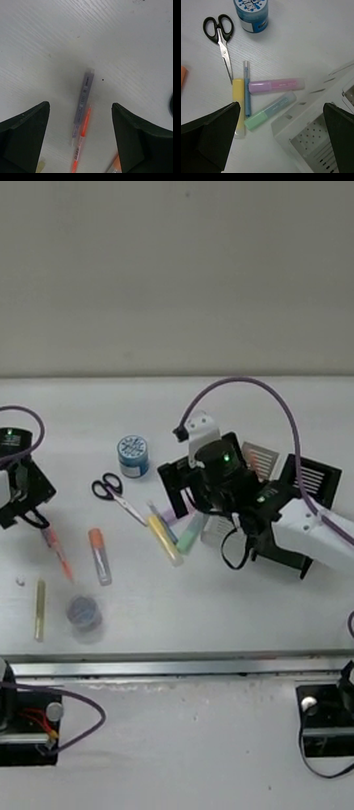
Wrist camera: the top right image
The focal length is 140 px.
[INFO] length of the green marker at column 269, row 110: 4.6 inches
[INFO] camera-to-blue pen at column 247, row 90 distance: 11.5 inches
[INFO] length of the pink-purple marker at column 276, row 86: 4.6 inches
